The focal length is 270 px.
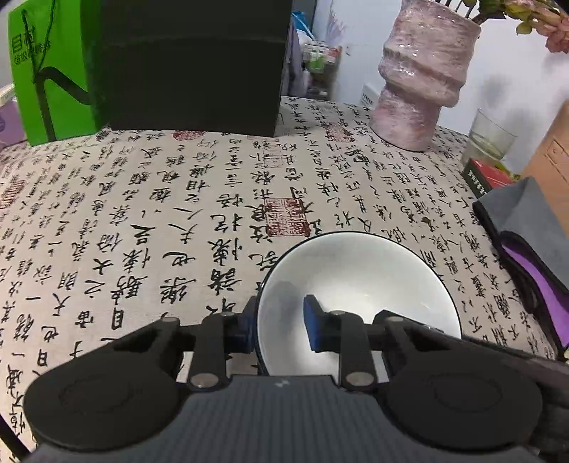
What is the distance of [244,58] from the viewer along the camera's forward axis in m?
0.26

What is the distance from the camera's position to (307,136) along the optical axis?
0.35 m

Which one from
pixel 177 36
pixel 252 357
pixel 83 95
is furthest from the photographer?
pixel 83 95

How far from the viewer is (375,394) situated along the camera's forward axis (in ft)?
0.18

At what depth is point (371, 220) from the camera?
0.26 m

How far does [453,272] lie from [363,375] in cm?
22.4

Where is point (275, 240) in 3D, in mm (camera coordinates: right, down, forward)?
(-6, 3, 227)

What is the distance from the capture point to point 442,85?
0.28 metres

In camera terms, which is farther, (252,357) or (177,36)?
(177,36)

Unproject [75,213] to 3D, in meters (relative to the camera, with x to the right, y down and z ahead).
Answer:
(-0.219, -0.025, 0.217)

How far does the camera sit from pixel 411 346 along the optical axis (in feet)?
0.24

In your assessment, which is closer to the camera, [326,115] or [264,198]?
[264,198]

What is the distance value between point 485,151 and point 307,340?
17.50 inches

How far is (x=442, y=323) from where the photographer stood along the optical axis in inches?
5.13

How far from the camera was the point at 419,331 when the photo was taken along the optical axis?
0.09 m

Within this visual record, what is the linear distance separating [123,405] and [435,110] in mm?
459

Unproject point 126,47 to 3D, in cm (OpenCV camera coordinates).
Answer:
(-20.3, -24.5, 23.2)

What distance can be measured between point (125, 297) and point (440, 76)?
442 millimetres

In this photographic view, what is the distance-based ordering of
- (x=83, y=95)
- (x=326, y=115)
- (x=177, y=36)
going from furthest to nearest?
(x=326, y=115), (x=83, y=95), (x=177, y=36)

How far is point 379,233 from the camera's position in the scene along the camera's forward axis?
248mm

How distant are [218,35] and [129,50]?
12.4cm

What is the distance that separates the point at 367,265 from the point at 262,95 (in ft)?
0.81

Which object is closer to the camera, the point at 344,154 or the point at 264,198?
the point at 264,198
